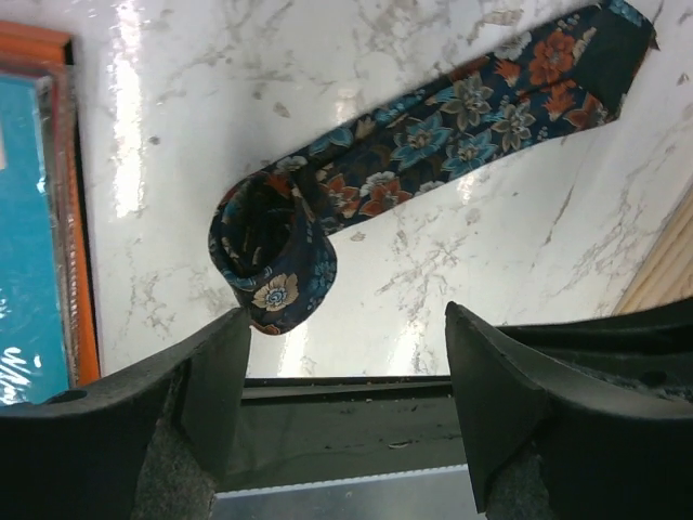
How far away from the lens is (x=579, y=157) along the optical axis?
0.330 metres

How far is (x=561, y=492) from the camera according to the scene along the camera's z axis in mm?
70

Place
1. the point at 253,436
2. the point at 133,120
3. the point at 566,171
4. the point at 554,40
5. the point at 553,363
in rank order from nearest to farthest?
the point at 553,363
the point at 133,120
the point at 554,40
the point at 566,171
the point at 253,436

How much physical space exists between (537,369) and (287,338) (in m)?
0.273

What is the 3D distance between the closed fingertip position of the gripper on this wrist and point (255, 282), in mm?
77

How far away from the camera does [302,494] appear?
17.68 inches

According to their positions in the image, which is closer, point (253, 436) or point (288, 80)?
point (288, 80)

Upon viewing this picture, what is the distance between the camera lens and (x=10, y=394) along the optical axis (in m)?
0.258

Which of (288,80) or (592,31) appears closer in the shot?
(288,80)

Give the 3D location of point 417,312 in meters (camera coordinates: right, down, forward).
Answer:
(0.056, 0.044, 0.367)

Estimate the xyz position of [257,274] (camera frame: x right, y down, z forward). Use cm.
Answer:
(-4.7, 0.6, 21.1)

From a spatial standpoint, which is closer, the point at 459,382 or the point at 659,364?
the point at 459,382

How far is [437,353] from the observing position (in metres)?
0.402

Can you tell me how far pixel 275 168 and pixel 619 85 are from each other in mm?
244

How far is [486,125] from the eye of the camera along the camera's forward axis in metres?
0.286

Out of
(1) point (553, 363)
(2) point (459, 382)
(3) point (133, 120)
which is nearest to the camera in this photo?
(1) point (553, 363)

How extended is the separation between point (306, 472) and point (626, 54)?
1.473ft

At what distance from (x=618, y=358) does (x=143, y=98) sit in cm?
26.7

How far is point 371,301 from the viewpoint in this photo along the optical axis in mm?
347

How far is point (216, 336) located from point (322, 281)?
0.423ft

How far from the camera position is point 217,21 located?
221 millimetres

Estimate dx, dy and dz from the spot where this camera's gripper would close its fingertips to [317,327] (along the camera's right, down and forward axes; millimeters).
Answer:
(-27, 35, 196)

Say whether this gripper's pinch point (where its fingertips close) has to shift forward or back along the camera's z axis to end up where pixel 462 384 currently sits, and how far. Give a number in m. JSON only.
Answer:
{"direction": "back", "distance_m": 0.023}

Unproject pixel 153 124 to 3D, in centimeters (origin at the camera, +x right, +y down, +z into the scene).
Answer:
(-11.2, -7.8, 23.7)

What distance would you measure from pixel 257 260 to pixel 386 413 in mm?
246

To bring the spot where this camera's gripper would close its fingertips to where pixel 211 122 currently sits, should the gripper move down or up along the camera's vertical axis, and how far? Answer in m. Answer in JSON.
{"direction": "up", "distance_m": 0.099}

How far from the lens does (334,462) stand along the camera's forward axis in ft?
1.425
